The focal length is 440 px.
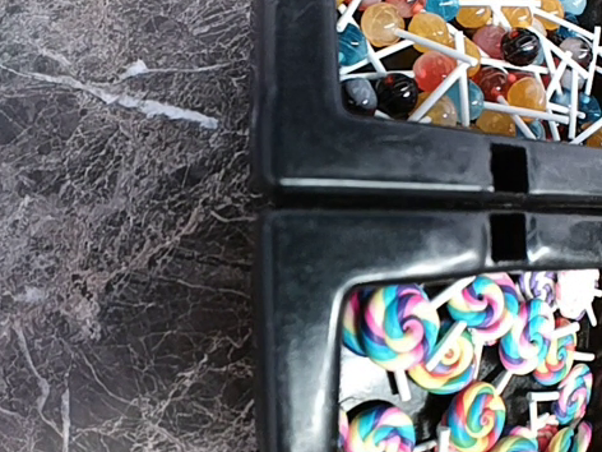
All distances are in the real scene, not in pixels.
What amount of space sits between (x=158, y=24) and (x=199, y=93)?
37 millimetres

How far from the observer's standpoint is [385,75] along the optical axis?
124mm

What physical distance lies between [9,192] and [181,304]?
86 mm

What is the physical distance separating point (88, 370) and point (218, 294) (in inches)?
2.42

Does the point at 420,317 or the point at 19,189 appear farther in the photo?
the point at 19,189

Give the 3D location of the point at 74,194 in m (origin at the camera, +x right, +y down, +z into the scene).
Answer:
(-0.088, -0.012, 0.154)

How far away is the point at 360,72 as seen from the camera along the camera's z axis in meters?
0.127

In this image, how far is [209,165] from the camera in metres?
0.162

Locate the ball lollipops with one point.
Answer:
(475, 14)

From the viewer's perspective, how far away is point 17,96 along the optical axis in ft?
0.499

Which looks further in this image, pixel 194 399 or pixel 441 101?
pixel 194 399

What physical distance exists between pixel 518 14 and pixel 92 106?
0.168 metres

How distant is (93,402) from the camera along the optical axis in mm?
151

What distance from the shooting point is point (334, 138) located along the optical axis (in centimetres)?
5.3

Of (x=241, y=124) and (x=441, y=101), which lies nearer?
(x=441, y=101)

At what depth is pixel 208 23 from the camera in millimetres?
165

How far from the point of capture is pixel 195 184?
161 millimetres

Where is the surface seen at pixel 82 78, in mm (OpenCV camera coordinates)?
(-89, -60, 156)
